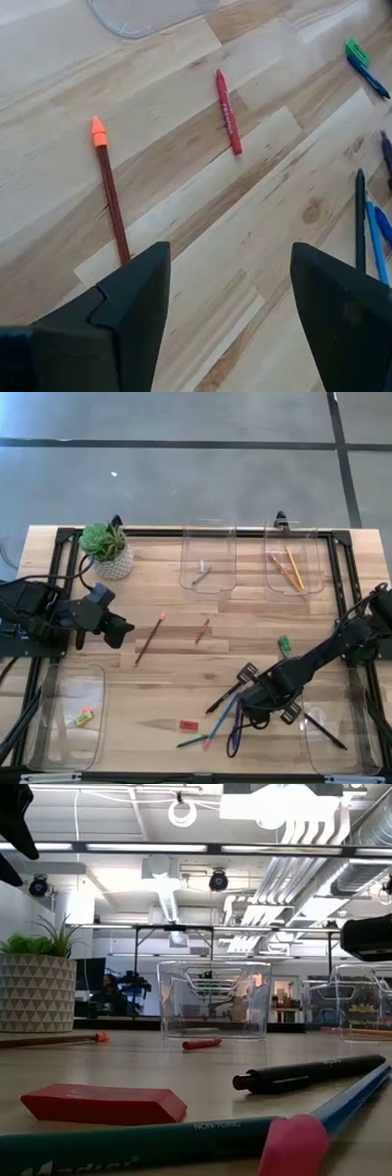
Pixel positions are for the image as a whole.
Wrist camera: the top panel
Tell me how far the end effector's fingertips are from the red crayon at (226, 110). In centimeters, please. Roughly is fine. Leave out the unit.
26
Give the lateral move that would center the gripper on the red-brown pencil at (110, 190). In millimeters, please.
left by 84
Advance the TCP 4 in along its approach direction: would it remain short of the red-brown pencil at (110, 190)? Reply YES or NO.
YES
